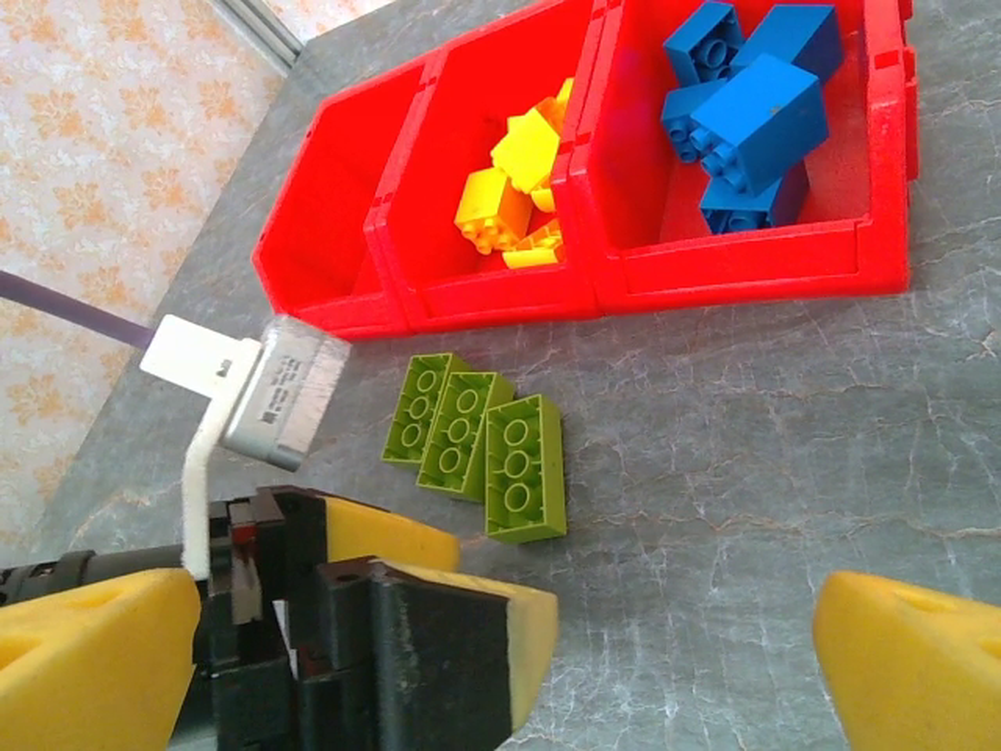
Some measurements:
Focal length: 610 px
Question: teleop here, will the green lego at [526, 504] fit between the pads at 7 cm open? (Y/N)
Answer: Y

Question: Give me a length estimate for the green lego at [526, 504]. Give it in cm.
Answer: 6.7 cm

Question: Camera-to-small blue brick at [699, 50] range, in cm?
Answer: 30.2 cm

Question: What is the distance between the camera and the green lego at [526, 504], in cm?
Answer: 26.9 cm

